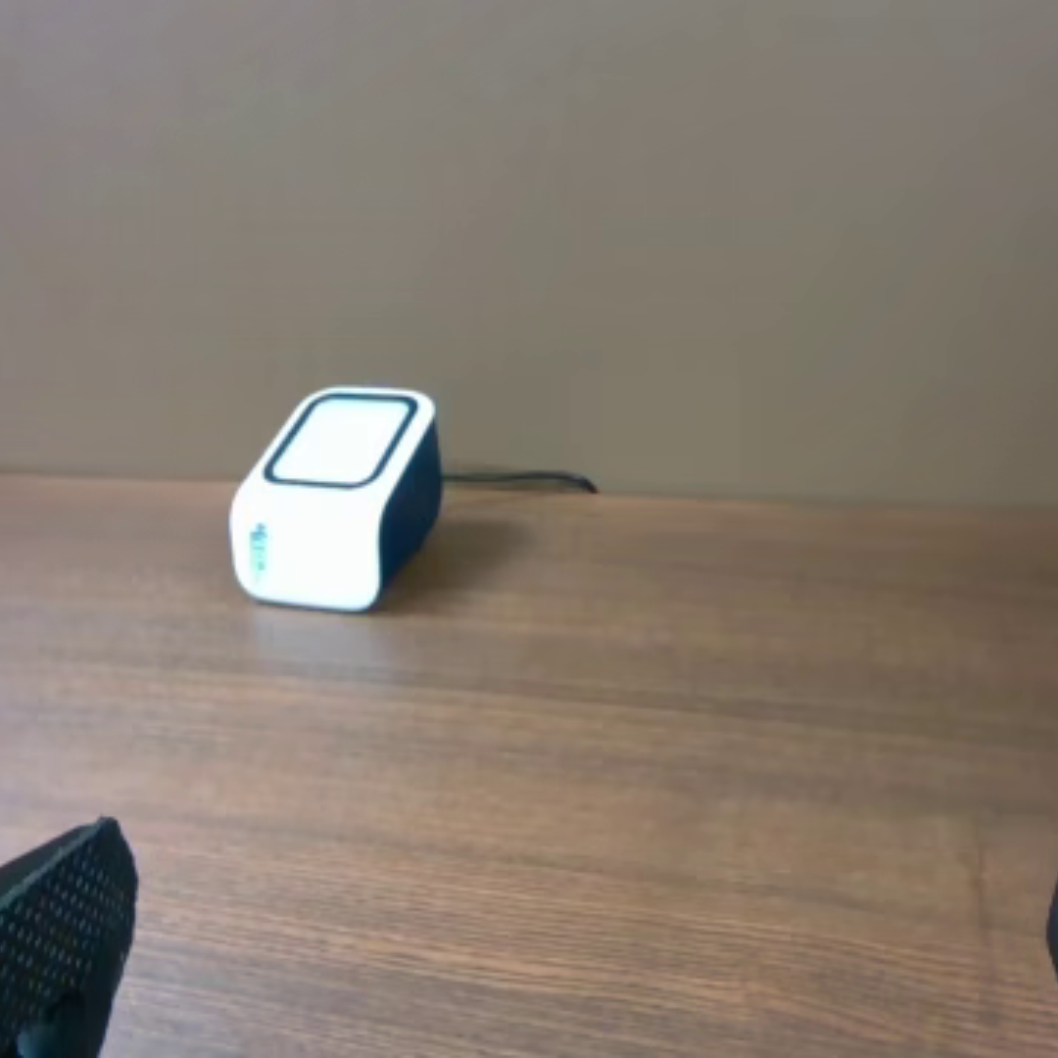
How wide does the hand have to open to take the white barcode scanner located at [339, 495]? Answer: 4.4 in
